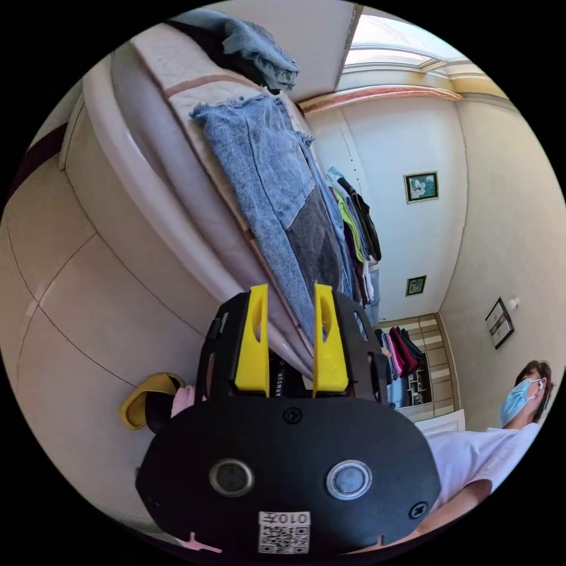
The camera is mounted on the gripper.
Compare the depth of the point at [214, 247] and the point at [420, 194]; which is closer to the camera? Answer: point at [214, 247]
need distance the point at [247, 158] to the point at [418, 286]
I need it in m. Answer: 4.25
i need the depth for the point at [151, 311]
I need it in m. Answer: 0.58
